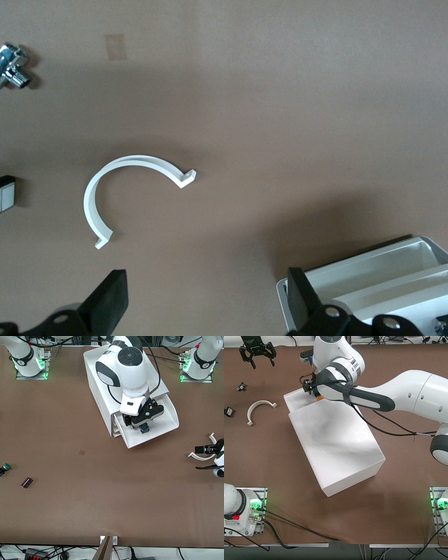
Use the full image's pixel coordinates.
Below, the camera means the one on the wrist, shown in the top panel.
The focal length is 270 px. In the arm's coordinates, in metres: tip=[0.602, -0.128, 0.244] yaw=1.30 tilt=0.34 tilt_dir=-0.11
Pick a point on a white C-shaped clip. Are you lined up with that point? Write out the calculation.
White C-shaped clip: at (101, 176)
Spot straight below the gripper: (208, 144)
Gap right in the picture ≈ -0.154 m
Gap up in the picture ≈ -0.036 m
Picture right, in the arm's axes = (cos(yaw), sin(yaw)) = (cos(1.30), sin(1.30)) = (0.267, 0.964)
Picture up, in the arm's axes = (-sin(yaw), cos(yaw)) = (-0.964, 0.267)
Move = gap right × picture right + gap up × picture up = -0.154 × (0.267, 0.964) + (-0.036) × (-0.964, 0.267) = (-0.006, -0.158) m
Goal = tip + move = (0.602, -0.128) + (-0.006, -0.158) = (0.596, -0.286) m
Distance to move = √((-0.006)² + (-0.158)²) = 0.158 m
Lined up (within 0.02 m)? 0.158 ≥ 0.02, so no
